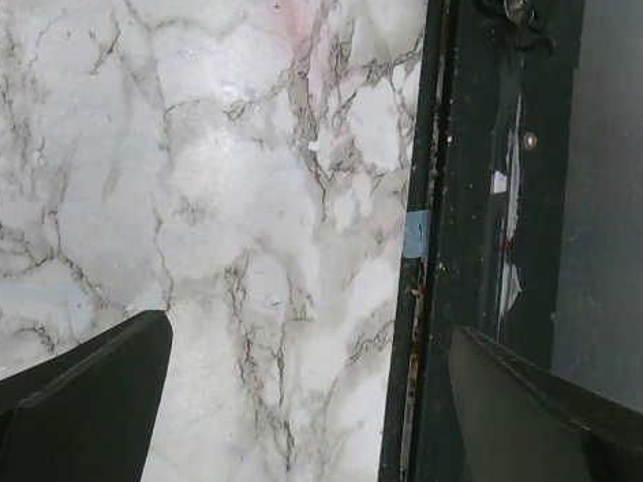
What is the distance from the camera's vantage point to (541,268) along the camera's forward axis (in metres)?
0.412

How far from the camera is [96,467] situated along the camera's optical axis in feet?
0.334

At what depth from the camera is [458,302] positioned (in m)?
0.374

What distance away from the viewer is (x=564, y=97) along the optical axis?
429mm

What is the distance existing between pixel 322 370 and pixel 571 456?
0.256 metres

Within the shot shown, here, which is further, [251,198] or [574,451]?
[251,198]

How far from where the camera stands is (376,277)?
1.121 feet

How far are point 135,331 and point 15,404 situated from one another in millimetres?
44

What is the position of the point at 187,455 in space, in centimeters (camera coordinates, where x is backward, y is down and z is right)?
(-28.0, 11.5, -7.2)

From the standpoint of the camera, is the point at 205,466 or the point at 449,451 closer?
the point at 205,466

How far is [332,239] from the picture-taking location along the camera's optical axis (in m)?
0.327

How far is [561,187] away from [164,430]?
1.124ft

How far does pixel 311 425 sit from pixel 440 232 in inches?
6.12

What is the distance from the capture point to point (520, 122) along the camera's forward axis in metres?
0.405

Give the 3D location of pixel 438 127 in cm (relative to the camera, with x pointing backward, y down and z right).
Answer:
(-37.1, -7.7, 8.1)

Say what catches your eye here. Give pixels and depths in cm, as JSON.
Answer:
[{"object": "marble table", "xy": [225, 186], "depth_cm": 29.5}]

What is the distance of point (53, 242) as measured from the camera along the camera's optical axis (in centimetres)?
25.4
